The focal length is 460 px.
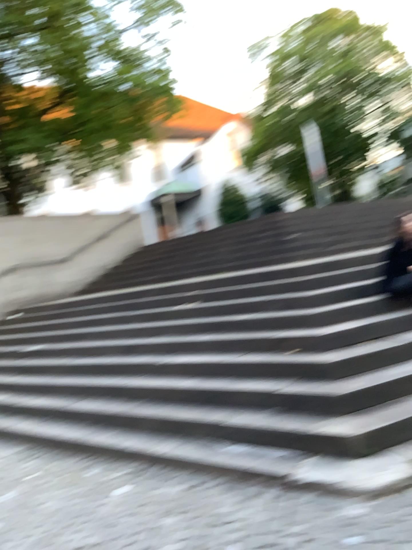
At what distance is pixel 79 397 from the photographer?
16.0ft

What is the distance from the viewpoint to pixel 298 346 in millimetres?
4129

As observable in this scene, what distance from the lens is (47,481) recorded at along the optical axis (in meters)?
3.59

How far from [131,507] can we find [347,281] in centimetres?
316

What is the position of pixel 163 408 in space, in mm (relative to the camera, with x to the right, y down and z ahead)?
(-380, 1261, 4191)

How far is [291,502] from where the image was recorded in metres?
2.62

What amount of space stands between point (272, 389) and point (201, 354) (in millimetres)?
1116

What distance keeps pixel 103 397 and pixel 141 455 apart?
1.23 metres

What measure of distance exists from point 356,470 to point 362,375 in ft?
2.86

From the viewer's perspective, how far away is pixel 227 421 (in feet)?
11.9

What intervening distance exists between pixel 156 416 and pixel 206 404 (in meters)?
0.51

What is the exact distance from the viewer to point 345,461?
111 inches

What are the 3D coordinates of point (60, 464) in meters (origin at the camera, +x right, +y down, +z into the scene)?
(-1.21, 1.63, 3.87)

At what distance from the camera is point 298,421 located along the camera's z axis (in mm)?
3246

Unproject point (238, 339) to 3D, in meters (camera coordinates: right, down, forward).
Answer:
(0.33, 0.70, 4.59)

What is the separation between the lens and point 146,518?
109 inches

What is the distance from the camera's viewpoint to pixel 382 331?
4.05m
